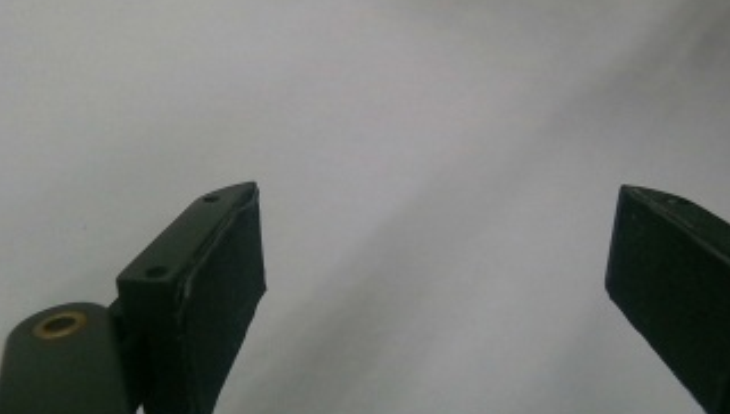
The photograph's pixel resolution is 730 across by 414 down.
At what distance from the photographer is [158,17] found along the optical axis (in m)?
0.207

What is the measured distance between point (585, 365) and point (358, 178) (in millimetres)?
98

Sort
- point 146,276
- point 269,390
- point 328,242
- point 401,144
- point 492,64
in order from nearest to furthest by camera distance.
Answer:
point 146,276, point 269,390, point 328,242, point 401,144, point 492,64

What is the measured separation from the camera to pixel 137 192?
0.549ft

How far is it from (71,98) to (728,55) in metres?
0.294

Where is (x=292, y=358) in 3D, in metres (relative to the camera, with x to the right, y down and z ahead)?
(-0.021, 0.045, 0.147)

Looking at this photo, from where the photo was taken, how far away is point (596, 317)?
0.535 ft

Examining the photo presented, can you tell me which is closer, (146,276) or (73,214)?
(146,276)

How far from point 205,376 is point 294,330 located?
0.245ft

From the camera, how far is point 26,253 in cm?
15.3

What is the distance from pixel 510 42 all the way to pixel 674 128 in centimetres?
8.1

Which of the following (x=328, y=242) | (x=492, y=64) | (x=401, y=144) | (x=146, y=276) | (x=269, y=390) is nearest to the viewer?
(x=146, y=276)

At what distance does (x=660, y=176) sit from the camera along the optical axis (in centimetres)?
19.5

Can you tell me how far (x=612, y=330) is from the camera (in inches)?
6.35

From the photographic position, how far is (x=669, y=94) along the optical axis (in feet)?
0.719

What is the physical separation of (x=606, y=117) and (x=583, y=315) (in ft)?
0.303

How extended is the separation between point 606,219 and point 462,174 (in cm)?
5.7

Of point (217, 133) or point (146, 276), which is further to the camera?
point (217, 133)

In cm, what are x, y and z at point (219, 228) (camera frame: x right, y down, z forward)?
(-2.5, 0.4, 8.6)

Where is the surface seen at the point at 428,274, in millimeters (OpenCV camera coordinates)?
(21, 22, 164)

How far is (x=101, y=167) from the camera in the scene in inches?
6.70

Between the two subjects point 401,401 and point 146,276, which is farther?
point 401,401

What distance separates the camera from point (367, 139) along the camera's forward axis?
0.617ft
